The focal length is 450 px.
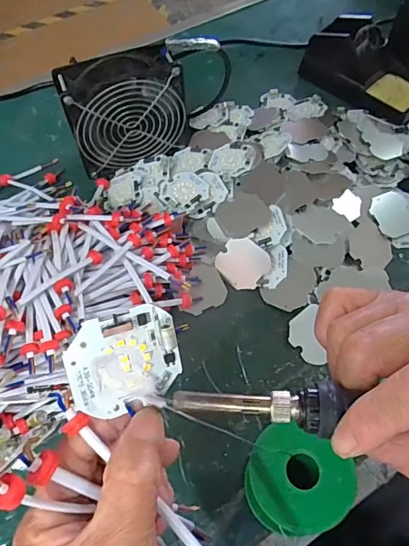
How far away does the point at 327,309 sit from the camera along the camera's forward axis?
0.759 feet

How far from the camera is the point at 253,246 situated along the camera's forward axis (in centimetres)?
42.3

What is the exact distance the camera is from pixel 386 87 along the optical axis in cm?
53.8

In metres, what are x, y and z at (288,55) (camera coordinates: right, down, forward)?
(0.114, -0.295, 0.598)

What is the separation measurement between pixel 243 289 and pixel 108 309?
129 millimetres

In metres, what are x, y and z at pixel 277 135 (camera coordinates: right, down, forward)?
(0.082, -0.155, 0.502)

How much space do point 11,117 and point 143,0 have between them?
1.639 metres

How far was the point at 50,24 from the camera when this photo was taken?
5.887 ft

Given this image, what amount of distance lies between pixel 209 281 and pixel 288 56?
0.361 metres

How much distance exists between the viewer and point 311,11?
2.135 ft

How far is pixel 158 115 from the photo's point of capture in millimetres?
457

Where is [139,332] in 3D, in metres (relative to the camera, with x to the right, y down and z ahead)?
(-0.028, 0.026, 0.197)

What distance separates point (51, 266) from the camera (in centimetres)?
38.4

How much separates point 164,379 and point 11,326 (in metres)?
0.185

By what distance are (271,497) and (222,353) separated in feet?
0.454

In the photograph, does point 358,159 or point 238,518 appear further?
point 358,159

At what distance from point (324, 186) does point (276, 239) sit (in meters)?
0.084

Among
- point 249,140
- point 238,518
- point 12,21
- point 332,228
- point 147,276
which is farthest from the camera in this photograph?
point 12,21

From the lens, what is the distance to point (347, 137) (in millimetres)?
487

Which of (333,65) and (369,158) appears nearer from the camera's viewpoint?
(369,158)

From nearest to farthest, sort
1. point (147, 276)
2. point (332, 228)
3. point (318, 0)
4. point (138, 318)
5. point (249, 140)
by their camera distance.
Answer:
point (138, 318)
point (147, 276)
point (332, 228)
point (249, 140)
point (318, 0)

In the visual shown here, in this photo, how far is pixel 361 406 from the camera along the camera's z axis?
0.176 meters

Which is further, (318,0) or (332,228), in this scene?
(318,0)
